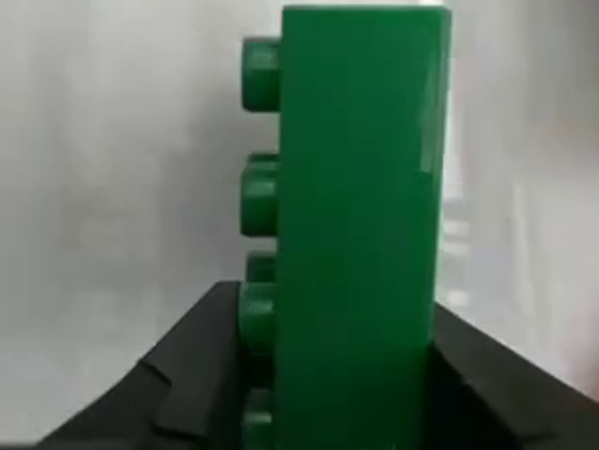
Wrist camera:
I'd like to know which is nearer the camera: the spot at pixel (40, 7) or the spot at pixel (558, 389).
spot at pixel (558, 389)
Please report the distance between the lens and the green brick located at (356, 235). Give it in centimeters. Roughly is fine.
8
Is the spot at pixel (34, 123) located more distant from the camera compared to the spot at pixel (286, 263)? Write 1 for yes and 0 for no.
1
